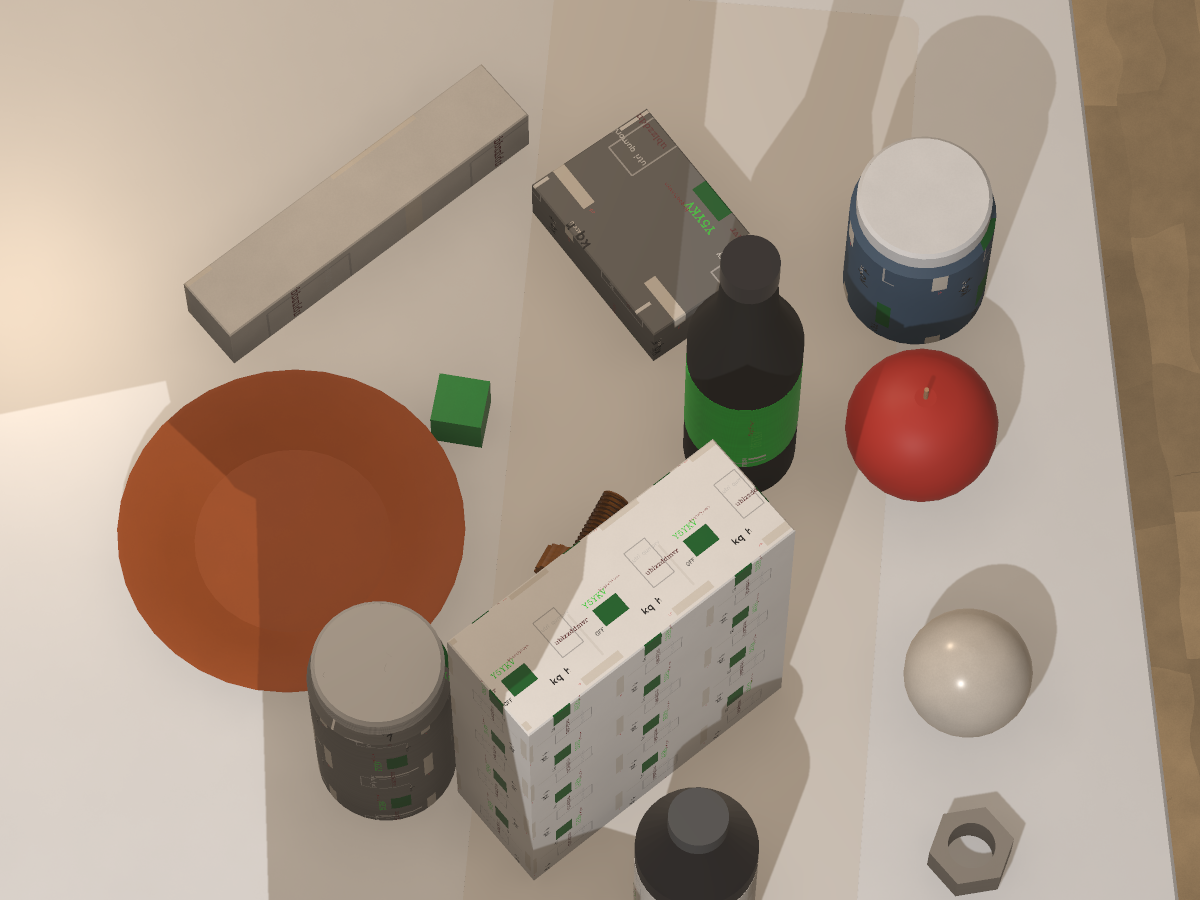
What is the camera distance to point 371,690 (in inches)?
104.56

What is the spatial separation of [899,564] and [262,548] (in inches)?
13.26

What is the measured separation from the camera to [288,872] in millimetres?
2768

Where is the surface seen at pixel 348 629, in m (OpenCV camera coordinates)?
(-0.125, 0.089, 2.668)

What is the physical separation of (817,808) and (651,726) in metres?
0.132

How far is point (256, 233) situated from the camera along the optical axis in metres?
2.868

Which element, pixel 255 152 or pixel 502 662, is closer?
pixel 502 662

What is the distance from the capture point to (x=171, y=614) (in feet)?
9.210

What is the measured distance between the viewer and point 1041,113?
2.937 meters

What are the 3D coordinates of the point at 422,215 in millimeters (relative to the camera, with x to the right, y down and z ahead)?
(-96, -127, 2902)

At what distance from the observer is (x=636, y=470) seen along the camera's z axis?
285.5 cm

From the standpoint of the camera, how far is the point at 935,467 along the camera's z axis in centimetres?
279.2

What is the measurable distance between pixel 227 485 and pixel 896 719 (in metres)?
0.376

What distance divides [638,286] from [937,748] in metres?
0.295

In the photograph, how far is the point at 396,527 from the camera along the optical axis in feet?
9.307

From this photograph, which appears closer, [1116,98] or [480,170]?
[480,170]

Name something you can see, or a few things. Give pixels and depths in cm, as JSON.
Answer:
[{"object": "box", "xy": [621, 658], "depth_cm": 257.7}, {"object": "plate", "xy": [285, 521], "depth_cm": 284.0}]

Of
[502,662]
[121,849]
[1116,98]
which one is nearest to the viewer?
[502,662]
